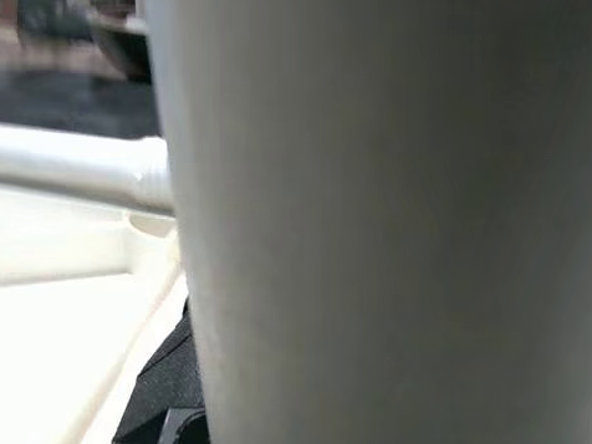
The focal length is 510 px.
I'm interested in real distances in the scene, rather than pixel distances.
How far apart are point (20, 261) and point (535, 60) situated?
28.5 cm

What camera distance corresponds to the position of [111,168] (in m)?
0.317

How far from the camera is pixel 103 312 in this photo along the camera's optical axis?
0.846ft

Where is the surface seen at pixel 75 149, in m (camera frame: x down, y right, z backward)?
(-0.046, -0.141, -0.322)

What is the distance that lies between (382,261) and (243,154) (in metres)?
0.016

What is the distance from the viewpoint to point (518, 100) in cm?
3.9

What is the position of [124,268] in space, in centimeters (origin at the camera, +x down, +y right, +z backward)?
(2.6, -9.8, -29.0)

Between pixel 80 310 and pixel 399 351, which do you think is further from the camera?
pixel 80 310

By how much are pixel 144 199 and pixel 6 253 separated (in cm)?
8.2

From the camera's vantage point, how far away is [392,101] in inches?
1.56

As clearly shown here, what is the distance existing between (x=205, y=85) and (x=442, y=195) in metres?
0.023

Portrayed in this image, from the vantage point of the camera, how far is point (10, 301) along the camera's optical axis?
0.253 metres

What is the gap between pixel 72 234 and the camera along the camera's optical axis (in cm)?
28.0

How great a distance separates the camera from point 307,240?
0.153 feet

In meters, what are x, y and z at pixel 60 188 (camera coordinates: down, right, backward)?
(-0.021, -0.150, -0.322)

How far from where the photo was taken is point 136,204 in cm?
31.9

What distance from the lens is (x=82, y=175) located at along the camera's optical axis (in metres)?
0.319

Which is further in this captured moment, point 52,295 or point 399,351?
point 52,295

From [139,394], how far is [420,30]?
2.30 inches

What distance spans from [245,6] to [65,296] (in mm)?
257
